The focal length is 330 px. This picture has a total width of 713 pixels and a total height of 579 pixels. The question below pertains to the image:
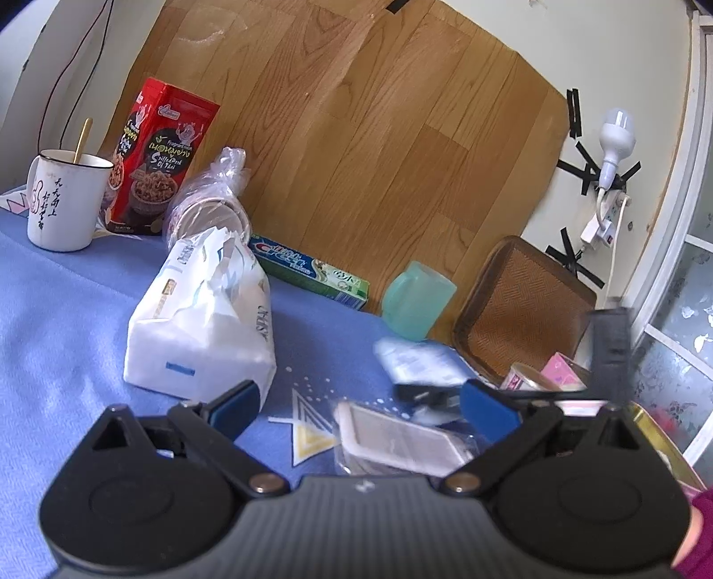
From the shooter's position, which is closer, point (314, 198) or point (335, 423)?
point (335, 423)

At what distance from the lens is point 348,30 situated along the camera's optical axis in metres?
0.39

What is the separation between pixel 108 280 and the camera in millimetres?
223

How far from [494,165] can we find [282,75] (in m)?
0.38

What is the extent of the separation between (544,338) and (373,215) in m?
0.44

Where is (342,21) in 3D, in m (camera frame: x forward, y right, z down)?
(0.379, -0.034, -0.450)

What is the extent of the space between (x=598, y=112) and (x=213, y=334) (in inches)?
31.89

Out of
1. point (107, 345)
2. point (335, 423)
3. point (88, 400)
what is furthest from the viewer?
point (335, 423)

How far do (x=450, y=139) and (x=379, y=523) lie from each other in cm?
55.5

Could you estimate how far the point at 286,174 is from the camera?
1.564ft

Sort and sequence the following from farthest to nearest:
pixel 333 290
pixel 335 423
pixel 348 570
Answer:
1. pixel 333 290
2. pixel 335 423
3. pixel 348 570

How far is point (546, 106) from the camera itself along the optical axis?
18.75 inches

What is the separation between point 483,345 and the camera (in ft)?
1.97

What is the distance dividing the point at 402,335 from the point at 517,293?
264 millimetres

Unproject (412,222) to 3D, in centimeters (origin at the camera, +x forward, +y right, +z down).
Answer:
(53.8, 8.0, -13.9)

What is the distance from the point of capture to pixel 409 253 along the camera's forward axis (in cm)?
55.8

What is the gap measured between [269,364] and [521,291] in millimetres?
542

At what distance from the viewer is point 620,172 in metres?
0.56

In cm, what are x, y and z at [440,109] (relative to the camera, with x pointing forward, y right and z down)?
(46.3, 12.5, -32.0)

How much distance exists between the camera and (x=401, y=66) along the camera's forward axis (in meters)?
0.43

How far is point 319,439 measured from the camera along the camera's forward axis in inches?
7.85

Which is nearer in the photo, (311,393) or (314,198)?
(311,393)
